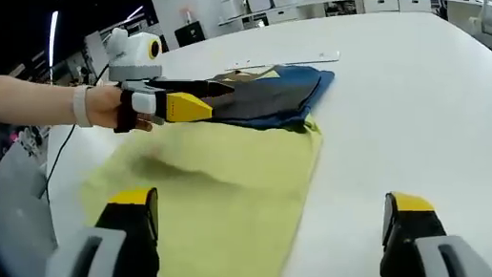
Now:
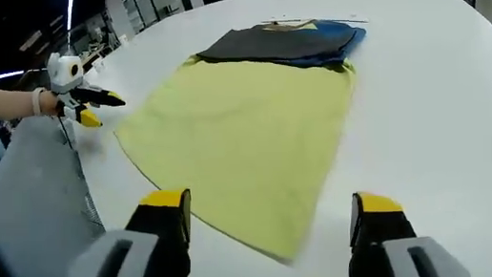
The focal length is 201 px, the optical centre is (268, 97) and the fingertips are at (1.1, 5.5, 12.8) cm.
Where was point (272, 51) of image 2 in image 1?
[229, 109]
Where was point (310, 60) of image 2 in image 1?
[268, 120]
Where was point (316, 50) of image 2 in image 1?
[274, 107]
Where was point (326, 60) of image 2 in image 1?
[286, 120]
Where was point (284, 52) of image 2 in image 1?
[242, 110]
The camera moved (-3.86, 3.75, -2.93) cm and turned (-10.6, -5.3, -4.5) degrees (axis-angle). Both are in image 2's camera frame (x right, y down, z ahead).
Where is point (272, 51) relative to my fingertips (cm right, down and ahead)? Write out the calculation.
Same point in image 1: (229, 109)
Lens distortion: small
Corrected for the turn = (229, 109) rotated by (10.6, 5.3, 4.5) degrees = (248, 69)
Parallax in x = 248 − 272 = -24 px
Pixels from centre = 248 − 268 = -20 px
Depth = (focal length × move right − pixels from centre × move ahead) / parallax = (201 × (-3.86) − (-20) × (-2.93)) / (-24) = (-775.86 − 58.6) / (-24) = -834.46 / (-24) = 34.8 cm
Right of the camera ≈ 0.7 cm
Down from the camera ≈ -8.2 cm
From the fingertips = (right, down, depth) − fingertips = (0.7, -8.2, 34.8) − (1.1, 5.5, 12.8) = (-0.4, -13.7, 22.0) cm
Is that point where the fingertips would close? no
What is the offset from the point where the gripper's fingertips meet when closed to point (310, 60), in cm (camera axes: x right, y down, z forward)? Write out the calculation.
Same point in image 1: (268, 120)
Lens distortion: small
Corrected for the turn = (268, 120) rotated by (10.6, 5.3, 4.5) degrees = (286, 83)
Parallax in x = 286 − 310 = -24 px
Pixels from centre = 286 − 268 = 18 px
Depth = (focal length × move right − pixels from centre × move ahead) / parallax = (201 × (-3.86) − 18 × (-2.93)) / (-24) = (-775.86 − (-52.74)) / (-24) = -723.12 / (-24) = 30.1 cm
Right of the camera ≈ 6.5 cm
Down from the camera ≈ -5.7 cm
From the fingertips = (right, down, depth) − fingertips = (6.5, -5.7, 30.1) − (1.1, 5.5, 12.8) = (5.4, -11.2, 17.3) cm
Is that point where the fingertips would close? no
